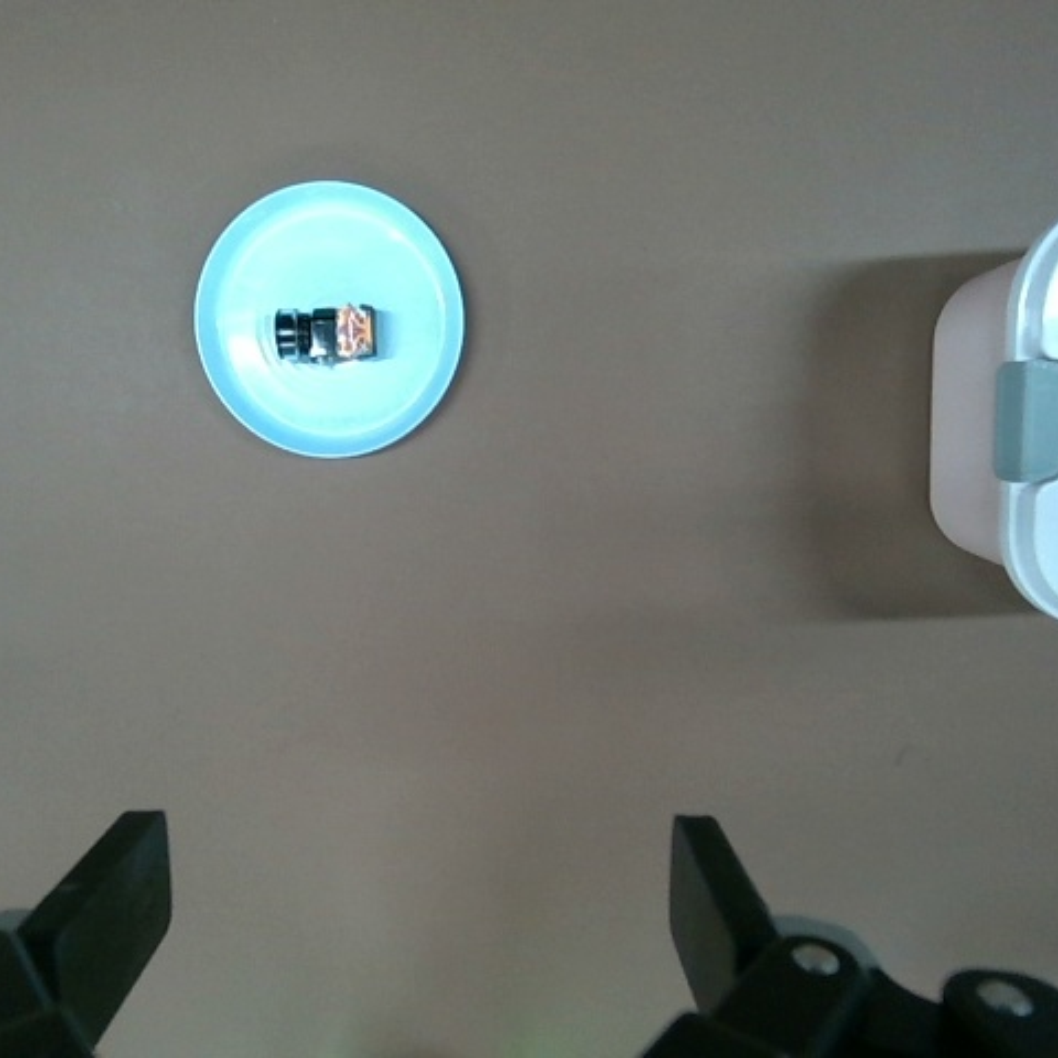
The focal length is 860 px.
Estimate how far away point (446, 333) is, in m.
0.594
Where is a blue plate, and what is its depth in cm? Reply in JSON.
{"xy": [307, 247], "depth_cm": 59.2}
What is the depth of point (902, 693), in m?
0.636
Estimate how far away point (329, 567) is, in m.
0.628
